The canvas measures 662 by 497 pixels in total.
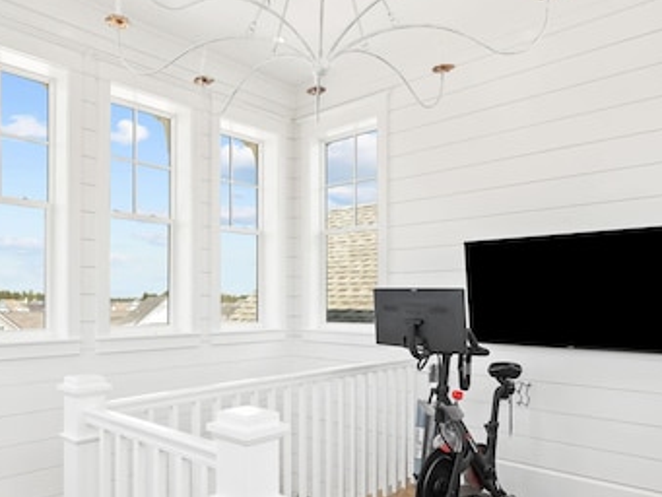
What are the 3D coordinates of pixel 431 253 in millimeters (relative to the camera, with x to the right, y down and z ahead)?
(700, 50, 4245)

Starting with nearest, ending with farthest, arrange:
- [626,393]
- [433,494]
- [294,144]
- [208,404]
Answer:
[433,494], [626,393], [208,404], [294,144]

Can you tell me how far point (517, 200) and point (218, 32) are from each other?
7.85ft

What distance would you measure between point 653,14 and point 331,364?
310 cm

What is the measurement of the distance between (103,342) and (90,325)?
150 millimetres

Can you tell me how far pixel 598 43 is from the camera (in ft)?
12.2

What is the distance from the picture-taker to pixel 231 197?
186 inches

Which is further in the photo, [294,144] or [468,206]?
[294,144]

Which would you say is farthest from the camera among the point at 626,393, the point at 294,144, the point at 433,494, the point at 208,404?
the point at 294,144

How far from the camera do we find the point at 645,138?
3.53 m

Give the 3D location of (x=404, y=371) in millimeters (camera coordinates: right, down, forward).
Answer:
(486, 868, 3936)

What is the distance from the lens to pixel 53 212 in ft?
10.9

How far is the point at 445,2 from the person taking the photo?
12.6ft

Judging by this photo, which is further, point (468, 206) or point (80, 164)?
point (468, 206)

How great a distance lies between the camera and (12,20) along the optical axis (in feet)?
10.2

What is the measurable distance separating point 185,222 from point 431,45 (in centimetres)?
224

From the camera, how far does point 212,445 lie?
164 centimetres

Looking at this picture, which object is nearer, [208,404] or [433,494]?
[433,494]

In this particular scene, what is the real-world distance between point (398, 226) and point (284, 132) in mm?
1429

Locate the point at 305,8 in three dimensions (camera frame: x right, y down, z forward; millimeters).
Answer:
(-199, -1559, 3779)

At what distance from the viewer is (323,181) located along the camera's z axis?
5102 millimetres

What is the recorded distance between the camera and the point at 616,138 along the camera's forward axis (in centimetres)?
361

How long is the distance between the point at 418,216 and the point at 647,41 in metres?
1.63
